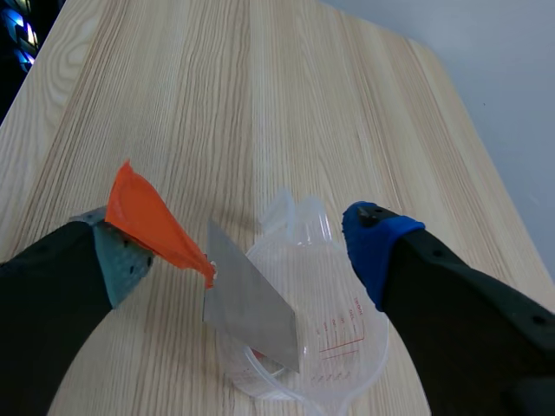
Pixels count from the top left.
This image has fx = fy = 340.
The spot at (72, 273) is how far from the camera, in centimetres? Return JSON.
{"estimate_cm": 8.7}

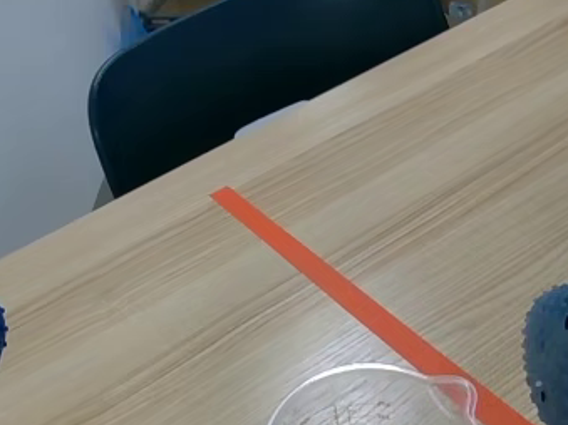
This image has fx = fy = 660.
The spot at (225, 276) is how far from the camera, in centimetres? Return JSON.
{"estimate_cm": 50.2}

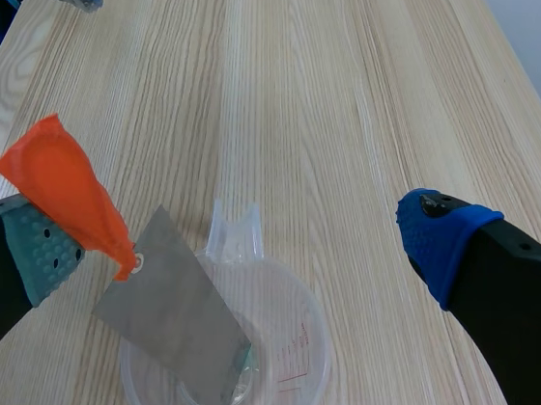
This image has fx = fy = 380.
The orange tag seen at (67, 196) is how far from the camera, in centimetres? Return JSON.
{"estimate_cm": 9.2}

